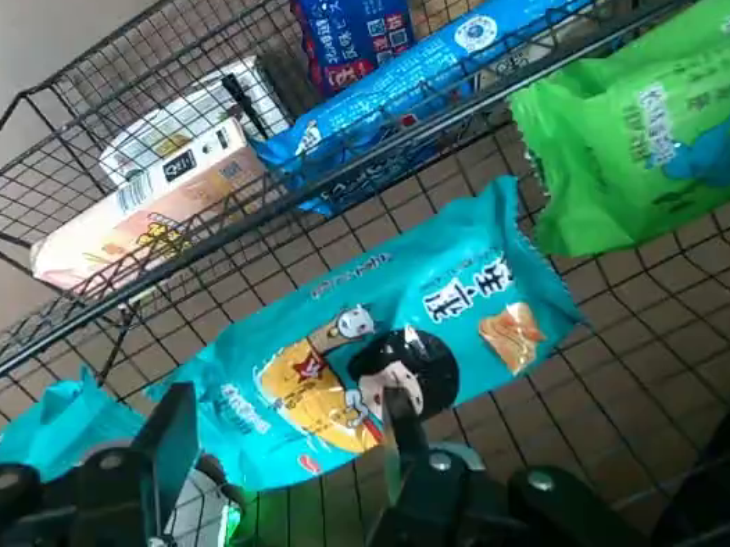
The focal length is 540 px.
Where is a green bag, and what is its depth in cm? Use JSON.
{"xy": [651, 145], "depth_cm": 12.1}
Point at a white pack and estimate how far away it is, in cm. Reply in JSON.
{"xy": [172, 164], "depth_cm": 31.9}
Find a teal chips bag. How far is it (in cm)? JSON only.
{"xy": [387, 326], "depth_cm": 14.1}
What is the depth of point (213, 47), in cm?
47.1
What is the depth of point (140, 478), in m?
0.105
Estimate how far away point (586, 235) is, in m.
0.145
